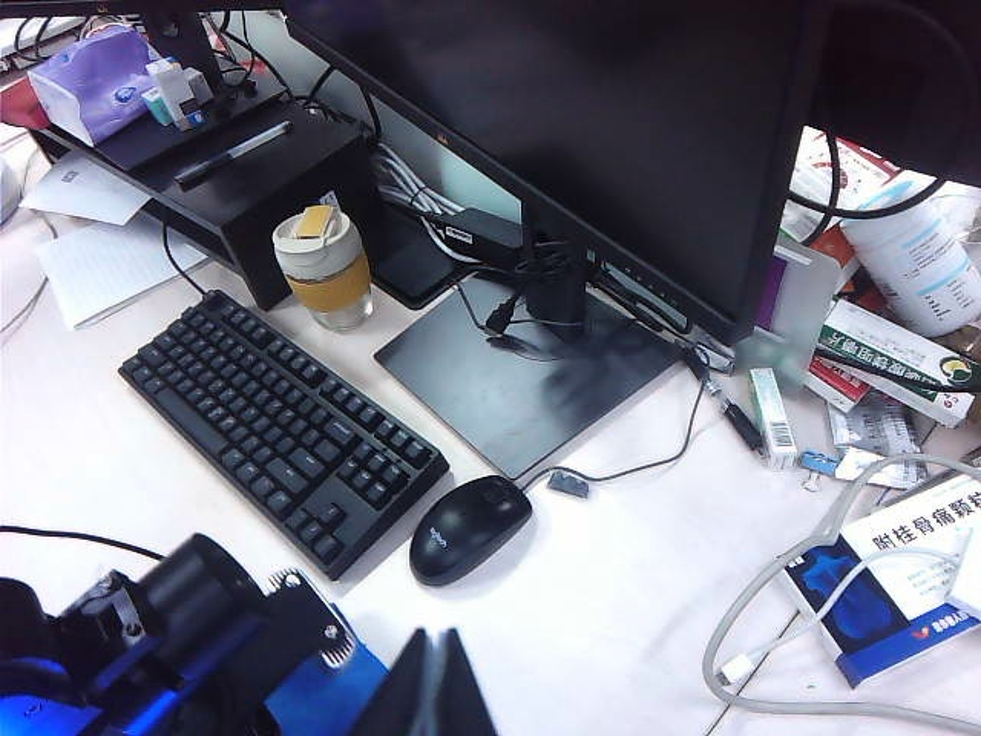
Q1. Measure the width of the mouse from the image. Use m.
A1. around 0.062 metres

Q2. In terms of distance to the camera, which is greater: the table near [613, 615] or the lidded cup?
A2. the lidded cup

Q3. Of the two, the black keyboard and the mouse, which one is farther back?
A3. the black keyboard

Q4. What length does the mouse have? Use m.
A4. around 0.109 metres

